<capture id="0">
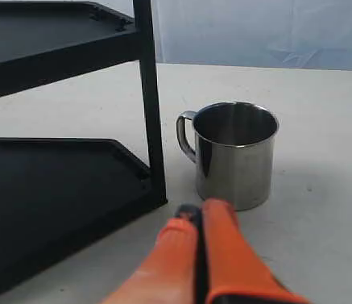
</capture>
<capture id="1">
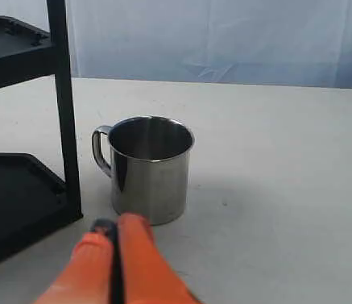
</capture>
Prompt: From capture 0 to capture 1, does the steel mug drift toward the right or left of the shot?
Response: left

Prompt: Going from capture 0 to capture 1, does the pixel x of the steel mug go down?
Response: yes

